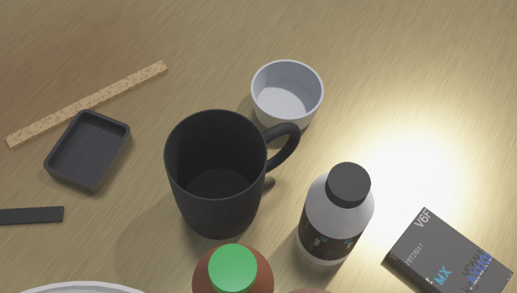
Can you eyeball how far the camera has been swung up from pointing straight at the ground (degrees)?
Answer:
about 29°
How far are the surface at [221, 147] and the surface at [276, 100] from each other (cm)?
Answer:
about 9.6 centimetres
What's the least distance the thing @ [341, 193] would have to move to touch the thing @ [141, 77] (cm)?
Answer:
about 20.8 centimetres
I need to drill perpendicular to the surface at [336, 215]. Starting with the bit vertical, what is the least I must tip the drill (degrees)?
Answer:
about 61°
